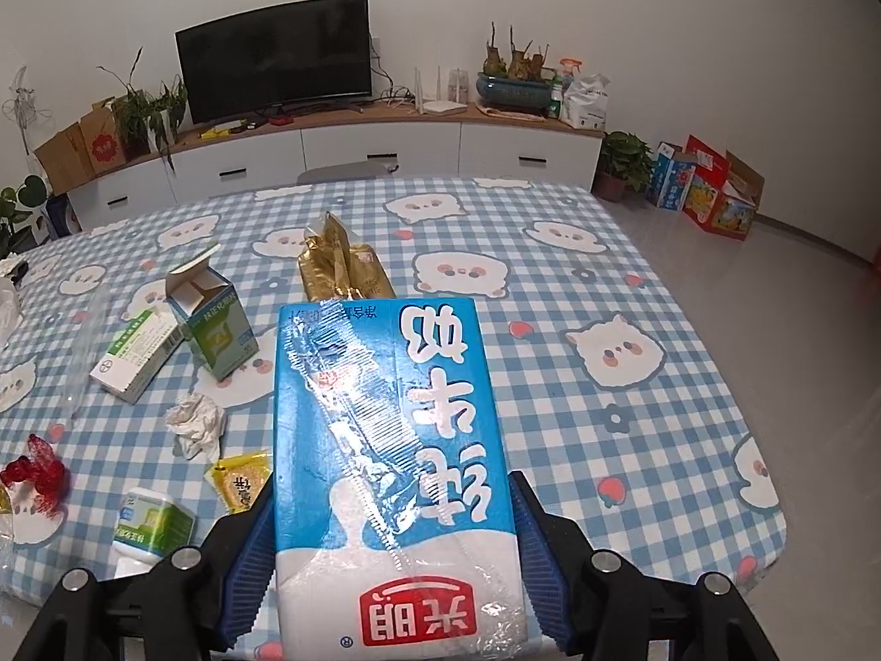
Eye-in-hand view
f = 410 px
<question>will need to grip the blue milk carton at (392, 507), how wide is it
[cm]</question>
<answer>roughly 6.2 cm</answer>
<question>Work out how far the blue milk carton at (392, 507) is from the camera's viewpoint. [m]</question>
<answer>roughly 0.100 m</answer>
